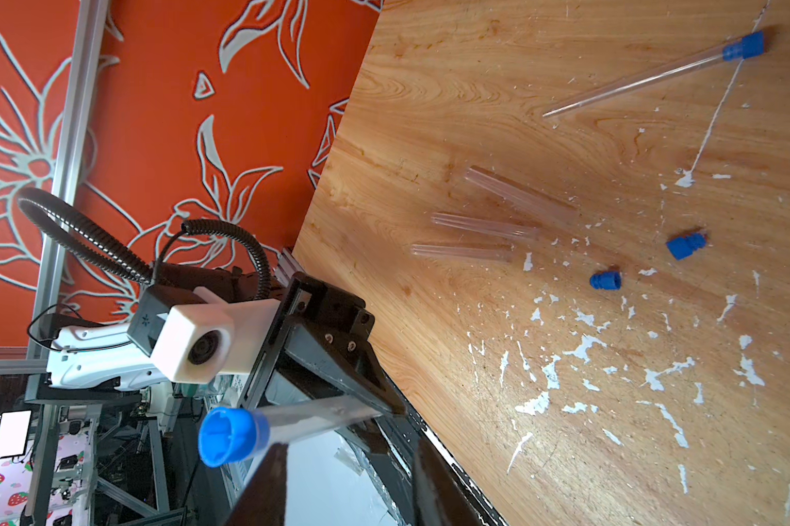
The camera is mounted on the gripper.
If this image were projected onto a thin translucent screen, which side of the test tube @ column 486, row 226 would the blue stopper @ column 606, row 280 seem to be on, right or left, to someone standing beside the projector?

right

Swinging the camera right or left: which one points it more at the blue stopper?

right

